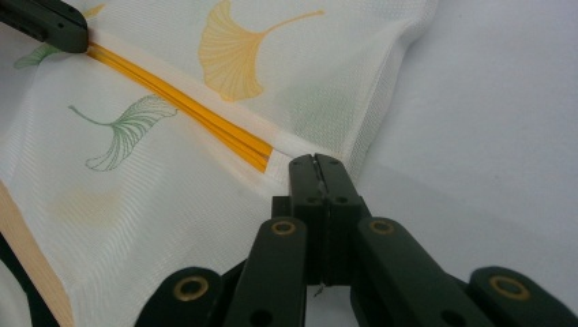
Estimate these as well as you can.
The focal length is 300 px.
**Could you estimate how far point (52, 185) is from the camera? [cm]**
about 15 cm

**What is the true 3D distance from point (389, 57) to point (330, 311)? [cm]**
about 10 cm

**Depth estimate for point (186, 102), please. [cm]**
about 14 cm

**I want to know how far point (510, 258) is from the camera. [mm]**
about 87 mm

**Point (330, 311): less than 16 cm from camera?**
yes

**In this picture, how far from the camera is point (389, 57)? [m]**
about 0.12 m

